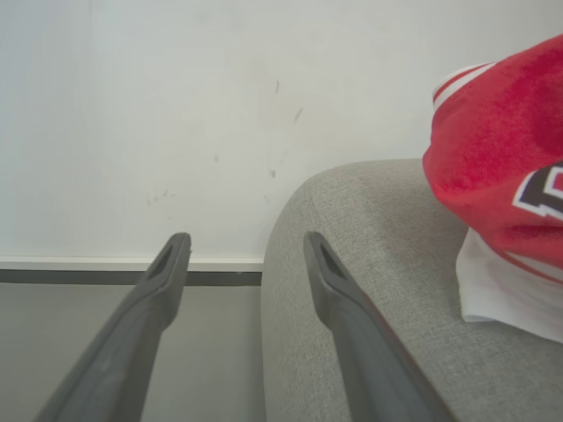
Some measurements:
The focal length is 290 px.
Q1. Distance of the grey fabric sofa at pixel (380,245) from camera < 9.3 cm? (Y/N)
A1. N

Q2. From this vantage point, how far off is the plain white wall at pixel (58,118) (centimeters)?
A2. The depth is 38.8 cm.

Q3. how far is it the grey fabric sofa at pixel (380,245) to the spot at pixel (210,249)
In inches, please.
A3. Around 15.3 in.

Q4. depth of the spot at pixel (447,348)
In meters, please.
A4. That's 0.132 m.

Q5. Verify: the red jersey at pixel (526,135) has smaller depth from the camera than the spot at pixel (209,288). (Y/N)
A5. Y

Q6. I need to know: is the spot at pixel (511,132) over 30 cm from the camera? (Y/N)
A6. N

